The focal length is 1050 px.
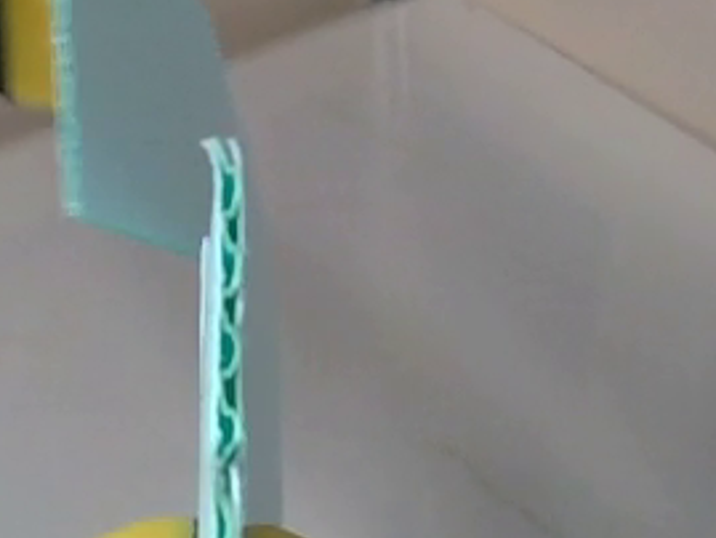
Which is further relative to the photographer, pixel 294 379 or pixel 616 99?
pixel 616 99

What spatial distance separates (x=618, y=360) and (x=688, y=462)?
7.0cm

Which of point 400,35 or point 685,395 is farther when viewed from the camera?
point 400,35

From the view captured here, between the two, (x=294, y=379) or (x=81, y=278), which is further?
(x=81, y=278)

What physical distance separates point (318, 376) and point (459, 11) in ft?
1.34

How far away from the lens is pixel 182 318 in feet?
2.08

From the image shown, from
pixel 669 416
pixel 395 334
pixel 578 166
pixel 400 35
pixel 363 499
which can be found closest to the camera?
pixel 363 499

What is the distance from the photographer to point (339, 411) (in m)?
0.58

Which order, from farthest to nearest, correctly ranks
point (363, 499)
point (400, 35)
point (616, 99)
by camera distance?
point (400, 35) → point (616, 99) → point (363, 499)

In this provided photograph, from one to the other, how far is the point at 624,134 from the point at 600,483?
0.29 metres

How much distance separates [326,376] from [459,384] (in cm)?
7.3

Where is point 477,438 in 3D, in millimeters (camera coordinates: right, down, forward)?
(61, 87, 566)

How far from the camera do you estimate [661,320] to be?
0.62 m

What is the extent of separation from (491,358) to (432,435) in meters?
0.06

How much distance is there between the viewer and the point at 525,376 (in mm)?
596

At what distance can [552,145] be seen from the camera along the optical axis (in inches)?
29.33

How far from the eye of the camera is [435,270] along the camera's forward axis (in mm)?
659

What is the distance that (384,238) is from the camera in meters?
0.68

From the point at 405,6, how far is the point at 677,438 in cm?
46.6

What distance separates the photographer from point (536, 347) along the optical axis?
0.61m

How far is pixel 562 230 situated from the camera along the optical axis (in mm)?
681

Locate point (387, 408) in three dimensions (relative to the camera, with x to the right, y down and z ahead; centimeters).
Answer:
(1.4, 7.5, 58.2)

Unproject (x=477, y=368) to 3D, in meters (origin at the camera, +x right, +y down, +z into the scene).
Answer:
(0.065, 0.055, 0.601)
